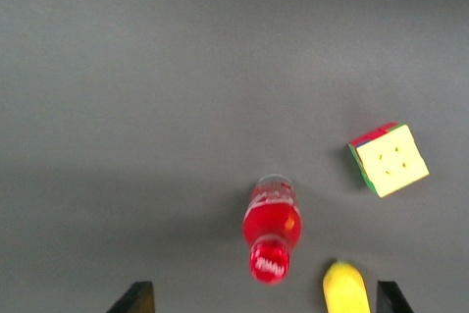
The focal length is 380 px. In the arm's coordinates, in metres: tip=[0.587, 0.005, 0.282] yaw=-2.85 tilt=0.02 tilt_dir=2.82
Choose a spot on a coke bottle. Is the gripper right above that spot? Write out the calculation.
Coke bottle: pixel (273, 224)
Where the gripper would land: (271, 184)
Gap right in the image ≈ 0.003 m
Gap up in the image ≈ -0.015 m
Image right, in the arm's axes = (cos(yaw), sin(yaw)) = (cos(-2.85), sin(-2.85)) = (-0.958, -0.287)
Image up, in the arm's axes = (-sin(yaw), cos(yaw)) = (0.287, -0.958)
Move = gap right * image right + gap up * image up = 0.003 * (-0.958, -0.287) + (-0.015) * (0.287, -0.958) = (-0.007, 0.014) m
New position = tip + move = (0.587, 0.005) + (-0.007, 0.014) = (0.580, 0.019) m
Length of the move = sqrt((-0.007)^2 + 0.014^2) = 0.016 m
Lined up (within 0.02 m)? 0.016 < 0.02, so yes
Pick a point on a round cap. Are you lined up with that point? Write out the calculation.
Round cap: pixel (268, 253)
Where the gripper would land: (271, 184)
Gap right in the image ≈ -0.001 m
Gap up in the image ≈ -0.025 m
Image right, in the arm's axes = (cos(yaw), sin(yaw)) = (cos(-2.85), sin(-2.85)) = (-0.958, -0.287)
Image up, in the arm's axes = (-sin(yaw), cos(yaw)) = (0.287, -0.958)
Move = gap right * image right + gap up * image up = -0.001 * (-0.958, -0.287) + (-0.025) * (0.287, -0.958) = (-0.006, 0.024) m
New position = tip + move = (0.587, 0.005) + (-0.006, 0.024) = (0.581, 0.029) m
Length of the move = sqrt((-0.006)^2 + 0.024^2) = 0.025 m
Lined up (within 0.02 m)? 0.025 >= 0.02, so no
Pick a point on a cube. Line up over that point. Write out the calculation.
Cube: pixel (386, 153)
Where the gripper would land: (271, 184)
Gap right in the image ≈ 0.111 m
Gap up in the image ≈ 0.025 m
Image right, in the arm's axes = (cos(yaw), sin(yaw)) = (cos(-2.85), sin(-2.85)) = (-0.958, -0.287)
Image up, in the arm's axes = (-sin(yaw), cos(yaw)) = (0.287, -0.958)
Move = gap right * image right + gap up * image up = 0.111 * (-0.958, -0.287) + 0.025 * (0.287, -0.958) = (-0.099, -0.056) m
New position = tip + move = (0.587, 0.005) + (-0.099, -0.056) = (0.488, -0.051) m
Length of the move = sqrt((-0.099)^2 + (-0.056)^2) = 0.114 m
Lined up before moving (within 0.02 m)? 0.114 >= 0.02, so no
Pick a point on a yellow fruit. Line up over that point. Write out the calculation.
Yellow fruit: pixel (342, 285)
Where the gripper would land: (271, 184)
Gap right in the image ≈ 0.068 m
Gap up in the image ≈ -0.107 m
Image right, in the arm's axes = (cos(yaw), sin(yaw)) = (cos(-2.85), sin(-2.85)) = (-0.958, -0.287)
Image up, in the arm's axes = (-sin(yaw), cos(yaw)) = (0.287, -0.958)
Move = gap right * image right + gap up * image up = 0.068 * (-0.958, -0.287) + (-0.107) * (0.287, -0.958) = (-0.096, 0.083) m
New position = tip + move = (0.587, 0.005) + (-0.096, 0.083) = (0.491, 0.088) m
Length of the move = sqrt((-0.096)^2 + 0.083^2) = 0.127 m
Lined up before moving (within 0.02 m)? 0.127 >= 0.02, so no
